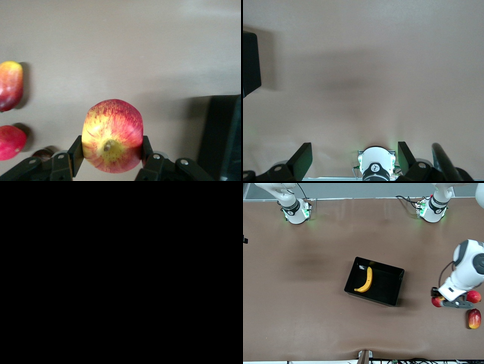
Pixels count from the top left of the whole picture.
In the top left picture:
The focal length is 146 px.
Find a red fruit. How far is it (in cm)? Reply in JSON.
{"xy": [11, 142], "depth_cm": 32.1}
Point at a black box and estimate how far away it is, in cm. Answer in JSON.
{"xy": [221, 132], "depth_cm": 29.0}
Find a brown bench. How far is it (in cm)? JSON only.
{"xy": [124, 52], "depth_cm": 35.8}
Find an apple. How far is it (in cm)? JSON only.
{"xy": [112, 135], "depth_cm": 13.0}
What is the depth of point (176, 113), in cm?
36.2
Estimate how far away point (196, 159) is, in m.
0.368
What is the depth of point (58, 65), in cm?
36.4
